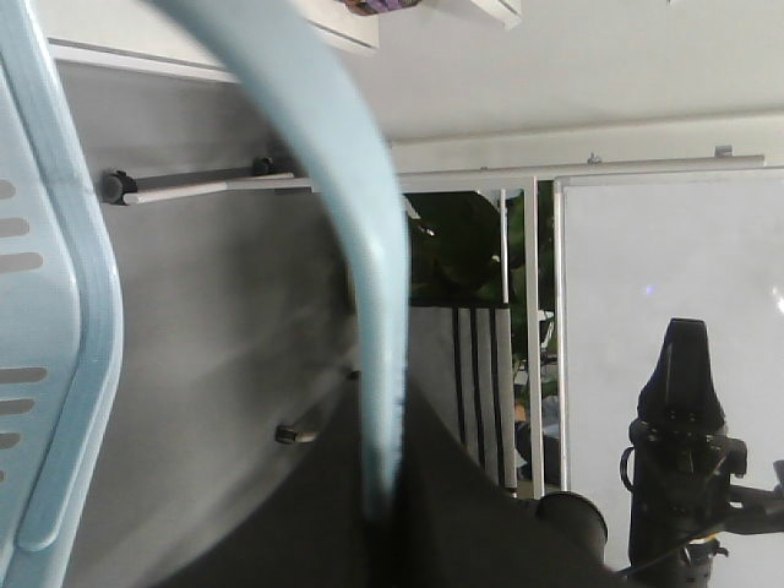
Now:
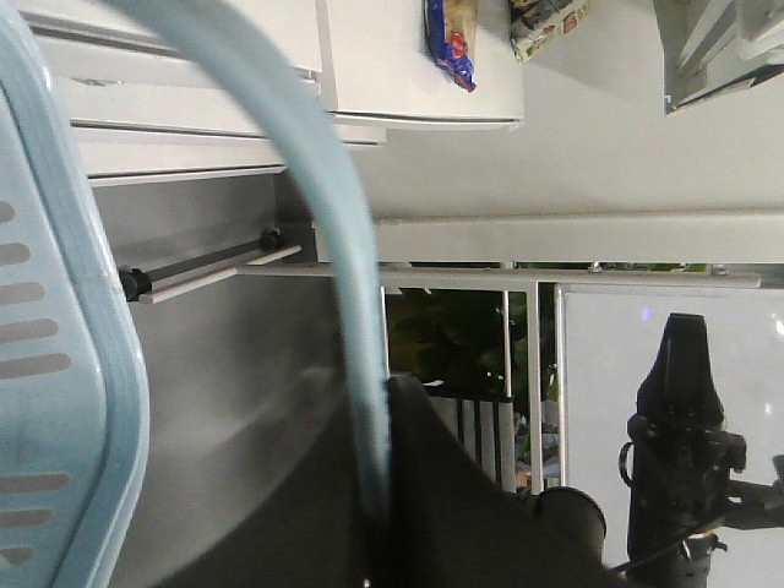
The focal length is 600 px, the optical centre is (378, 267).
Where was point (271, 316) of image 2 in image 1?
[263, 247]
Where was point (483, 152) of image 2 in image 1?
[479, 65]
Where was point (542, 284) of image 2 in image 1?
[540, 184]
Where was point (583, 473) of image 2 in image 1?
[584, 378]
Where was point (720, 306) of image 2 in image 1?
[725, 191]
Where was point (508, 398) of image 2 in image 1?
[506, 305]
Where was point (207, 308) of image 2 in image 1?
[197, 226]
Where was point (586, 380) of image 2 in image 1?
[586, 280]
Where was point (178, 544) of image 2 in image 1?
[168, 465]
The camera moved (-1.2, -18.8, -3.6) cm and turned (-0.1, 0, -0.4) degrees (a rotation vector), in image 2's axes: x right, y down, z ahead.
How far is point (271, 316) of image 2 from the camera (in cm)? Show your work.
Match in image 1: (263, 247)
Lens distortion: small
With the camera's turn undone = (263, 247) rotated by (0.1, 0, 0.4) degrees = (263, 245)
Parallax in y = 245 − 316 = -71 px
Pixels from centre = 245 − 267 = -22 px
Depth = (focal length × move down − pixels from centre × move ahead) ÷ parallax = (600 × (-18.8) − (-22) × (-3.6)) ÷ (-71) = (-11280 − 79.2) ÷ (-71) = -11359.2 ÷ (-71) = 160.0 cm
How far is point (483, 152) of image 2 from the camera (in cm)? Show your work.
Match in image 1: (479, 65)
Lens distortion: small
With the camera's turn undone = (479, 65) rotated by (0.1, 0, 0.4) degrees = (480, 65)
Parallax in y = 65 − 152 = -87 px
Pixels from centre = 65 − 267 = -202 px
Depth = (focal length × move down − pixels from centre × move ahead) ÷ parallax = (600 × (-18.8) − (-202) × (-3.6)) ÷ (-87) = (-11280 − 727.2) ÷ (-87) = -12007.2 ÷ (-87) = 138.0 cm
